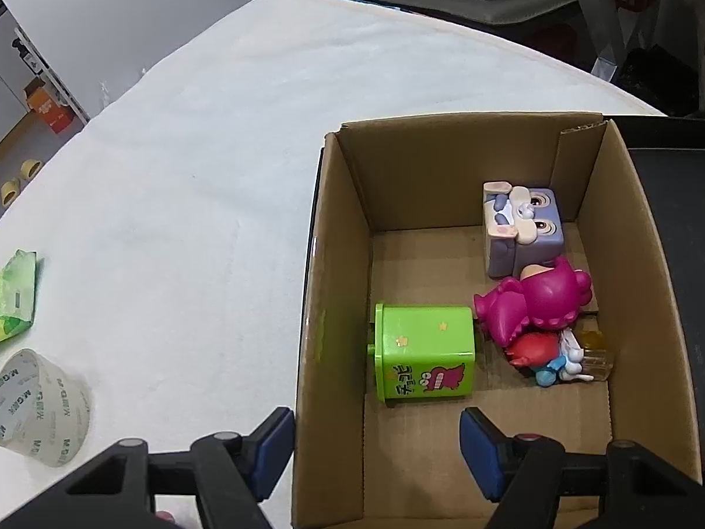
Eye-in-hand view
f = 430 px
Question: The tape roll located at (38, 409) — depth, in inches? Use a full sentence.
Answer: Looking through the camera, the tape roll located at (38, 409) is about 9.3 inches away.

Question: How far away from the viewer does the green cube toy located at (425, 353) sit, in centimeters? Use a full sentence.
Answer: The camera sees the green cube toy located at (425, 353) at a depth of 20.5 centimeters.

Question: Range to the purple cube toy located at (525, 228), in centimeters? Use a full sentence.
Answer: The distance between the lens and the purple cube toy located at (525, 228) is 22.6 centimeters.

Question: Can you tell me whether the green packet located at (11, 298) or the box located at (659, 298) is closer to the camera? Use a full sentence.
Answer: In this photo, of the green packet located at (11, 298) and the box located at (659, 298), the one closer to the camera is the box.

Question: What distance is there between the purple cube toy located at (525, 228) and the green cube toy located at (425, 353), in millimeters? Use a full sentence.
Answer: The distance of the purple cube toy located at (525, 228) from the green cube toy located at (425, 353) is about 90 millimeters.

